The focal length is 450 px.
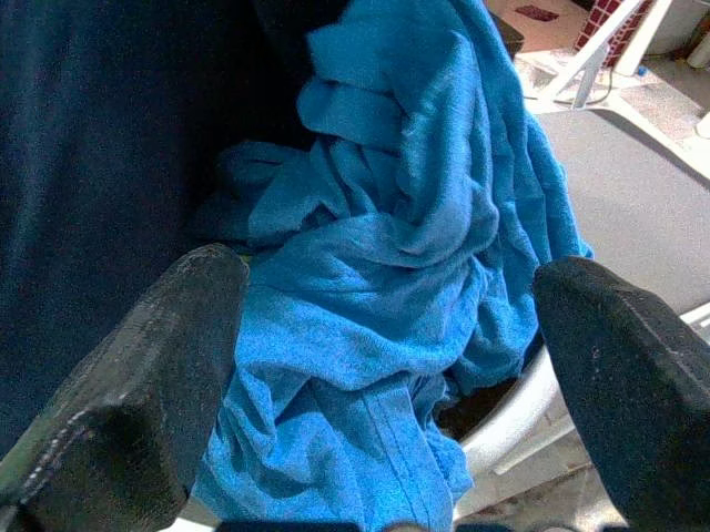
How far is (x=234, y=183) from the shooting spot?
0.22 meters

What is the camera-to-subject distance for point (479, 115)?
0.18 m

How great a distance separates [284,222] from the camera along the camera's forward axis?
19.0 centimetres

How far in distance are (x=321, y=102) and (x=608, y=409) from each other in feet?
0.54

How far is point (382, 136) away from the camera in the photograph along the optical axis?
185 mm

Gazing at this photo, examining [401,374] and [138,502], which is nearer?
[138,502]

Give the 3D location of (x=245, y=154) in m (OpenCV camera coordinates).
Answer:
(-0.057, -0.054, 0.220)

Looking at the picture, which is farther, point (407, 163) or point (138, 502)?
point (407, 163)

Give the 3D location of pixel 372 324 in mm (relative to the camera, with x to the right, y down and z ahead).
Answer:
(5, 24, 176)

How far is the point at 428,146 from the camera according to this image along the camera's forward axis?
6.76 inches

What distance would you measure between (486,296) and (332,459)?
10.6 cm

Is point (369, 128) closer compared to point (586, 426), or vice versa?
point (586, 426)

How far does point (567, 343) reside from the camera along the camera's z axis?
0.09m

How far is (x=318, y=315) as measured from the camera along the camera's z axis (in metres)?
0.17

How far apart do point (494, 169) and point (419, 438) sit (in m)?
0.12

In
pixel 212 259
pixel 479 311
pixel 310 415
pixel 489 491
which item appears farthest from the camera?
pixel 489 491

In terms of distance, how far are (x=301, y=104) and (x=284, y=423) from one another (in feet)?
0.45

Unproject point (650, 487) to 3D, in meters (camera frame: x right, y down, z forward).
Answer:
(0.043, 0.033, 0.065)

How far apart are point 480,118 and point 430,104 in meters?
0.03

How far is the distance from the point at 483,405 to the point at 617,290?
0.17 m

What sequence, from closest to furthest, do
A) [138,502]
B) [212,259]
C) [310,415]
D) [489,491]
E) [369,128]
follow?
[138,502] < [212,259] < [310,415] < [369,128] < [489,491]

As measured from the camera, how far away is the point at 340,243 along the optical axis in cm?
17.4

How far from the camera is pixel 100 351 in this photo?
0.06 metres
